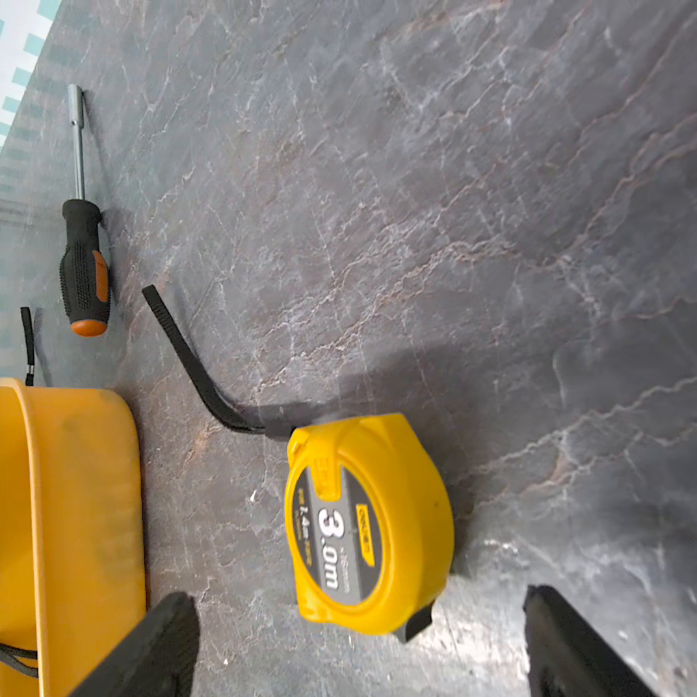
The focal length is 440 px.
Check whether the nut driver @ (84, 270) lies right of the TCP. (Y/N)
N
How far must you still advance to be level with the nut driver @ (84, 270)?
approximately 0.247 meters
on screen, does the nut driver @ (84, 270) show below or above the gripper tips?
above
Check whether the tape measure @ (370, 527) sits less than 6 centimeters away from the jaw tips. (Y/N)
Y
